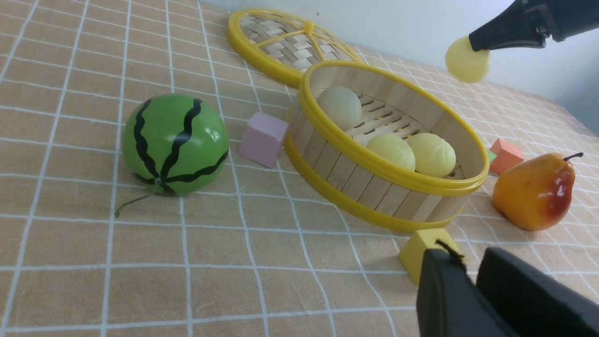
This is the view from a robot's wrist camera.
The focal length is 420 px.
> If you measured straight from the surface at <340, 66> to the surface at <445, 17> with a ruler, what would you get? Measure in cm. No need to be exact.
Best guess: 42 centimeters.
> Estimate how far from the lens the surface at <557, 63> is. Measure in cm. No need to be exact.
About 100 centimeters.
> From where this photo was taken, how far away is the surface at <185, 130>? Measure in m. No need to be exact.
Roughly 0.29 meters from the viewpoint.
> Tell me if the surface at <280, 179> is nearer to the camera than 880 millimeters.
Yes.
